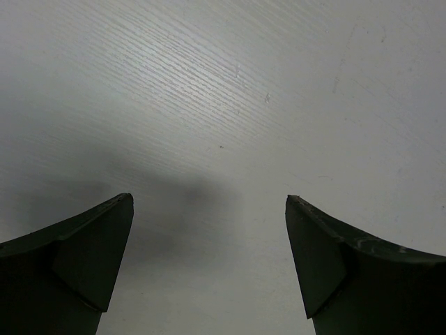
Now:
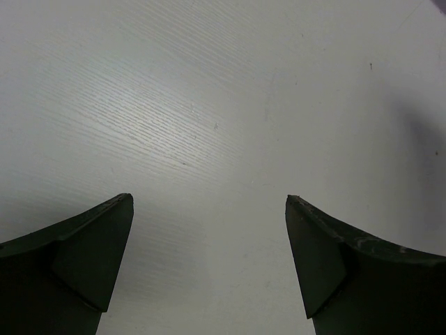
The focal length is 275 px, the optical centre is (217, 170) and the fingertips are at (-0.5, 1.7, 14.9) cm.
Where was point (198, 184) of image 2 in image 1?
[237, 173]
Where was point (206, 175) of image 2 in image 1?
[248, 162]
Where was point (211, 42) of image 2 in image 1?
out of view
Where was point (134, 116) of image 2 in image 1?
[158, 81]
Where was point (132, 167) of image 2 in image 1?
[153, 148]
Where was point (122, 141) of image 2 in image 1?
[142, 114]
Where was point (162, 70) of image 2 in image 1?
[200, 15]
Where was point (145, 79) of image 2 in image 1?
[176, 28]
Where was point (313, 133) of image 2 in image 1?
[394, 112]
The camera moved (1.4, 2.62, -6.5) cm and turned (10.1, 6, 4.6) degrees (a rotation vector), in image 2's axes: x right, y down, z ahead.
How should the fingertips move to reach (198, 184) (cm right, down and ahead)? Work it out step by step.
Same point in image 1: (237, 173)
Lens distortion: small
Without the rotation = (237, 173) rotated by (-10.1, -6, -4.6) degrees = (210, 222)
Shift in y = 222 - 184 = 38 px
Pixels from centre = 222 - 170 = 52 px
Depth = (focal length * move down - pixels from centre * move ahead) / shift = (275 * 2.62 - 52 * (-6.5)) / 38 = (720.5 - (-338)) / 38 = 1058.5 / 38 = 27.9 cm
Right of the camera = (x - centre x) * depth / focal length = (198 - 217) * 27.9 / 275 = -1.9 cm
Down from the camera = (y - centre y) * depth / focal length = (184 - 170) * 27.9 / 275 = 1.4 cm
Offset = (right, down, depth) - fingertips = (-1.9, 1.4, 27.9) - (-0.5, 1.7, 14.9) = (-1.4, -0.3, 13.0) cm
Between the fingers? no
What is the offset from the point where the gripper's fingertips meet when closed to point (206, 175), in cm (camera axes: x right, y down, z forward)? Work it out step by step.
Same point in image 1: (248, 162)
Lens distortion: small
Without the rotation = (248, 162) rotated by (-10.1, -6, -4.6) degrees = (220, 209)
Shift in y = 209 - 175 = 34 px
Pixels from centre = 209 - 170 = 39 px
Depth = (focal length * move down - pixels from centre * move ahead) / shift = (275 * 2.62 - 39 * (-6.5)) / 34 = (720.5 - (-253.5)) / 34 = 974 / 34 = 28.6 cm
Right of the camera = (x - centre x) * depth / focal length = (206 - 217) * 28.6 / 275 = -1.1 cm
Down from the camera = (y - centre y) * depth / focal length = (175 - 170) * 28.6 / 275 = 0.5 cm
Offset = (right, down, depth) - fingertips = (-1.1, 0.5, 28.6) - (-0.5, 1.7, 14.9) = (-0.6, -1.2, 13.7) cm
Between the fingers? no
